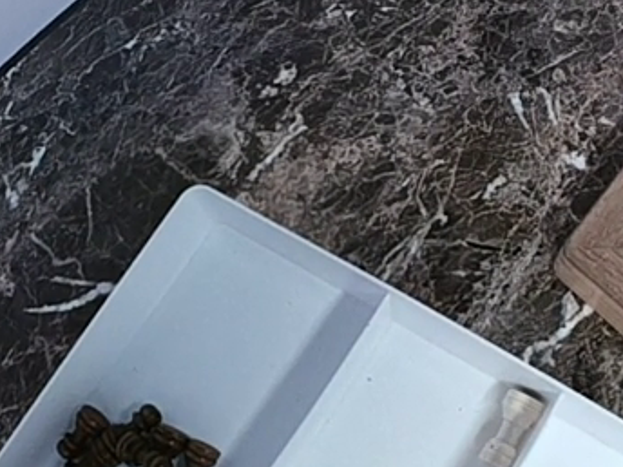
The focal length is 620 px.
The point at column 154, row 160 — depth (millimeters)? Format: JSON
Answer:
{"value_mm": 335}
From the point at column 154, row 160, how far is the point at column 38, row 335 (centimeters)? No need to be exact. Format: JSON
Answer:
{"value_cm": 12}
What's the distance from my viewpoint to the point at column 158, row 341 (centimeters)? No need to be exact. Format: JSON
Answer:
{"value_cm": 29}
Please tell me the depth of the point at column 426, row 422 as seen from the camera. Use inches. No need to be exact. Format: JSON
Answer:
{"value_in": 10}
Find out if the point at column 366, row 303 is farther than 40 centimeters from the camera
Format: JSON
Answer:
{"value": false}
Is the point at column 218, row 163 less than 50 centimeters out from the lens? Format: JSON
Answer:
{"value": true}
